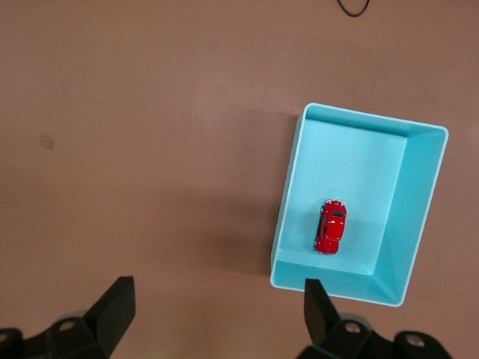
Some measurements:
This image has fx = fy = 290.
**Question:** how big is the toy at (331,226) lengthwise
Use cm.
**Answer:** 11.0 cm

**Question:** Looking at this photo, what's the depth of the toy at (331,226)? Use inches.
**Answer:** 21.4 in

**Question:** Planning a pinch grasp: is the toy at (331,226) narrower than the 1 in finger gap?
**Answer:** no

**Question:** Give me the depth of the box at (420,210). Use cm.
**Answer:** 49.7 cm

